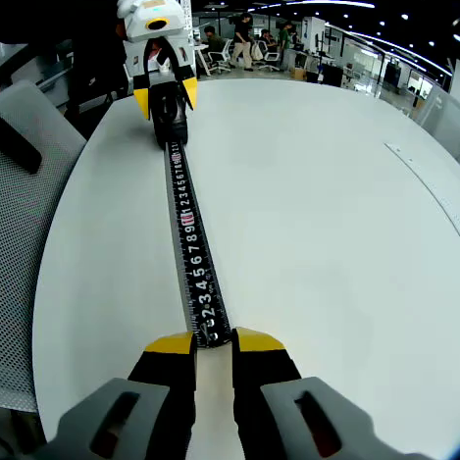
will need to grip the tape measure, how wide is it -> 0.025 metres
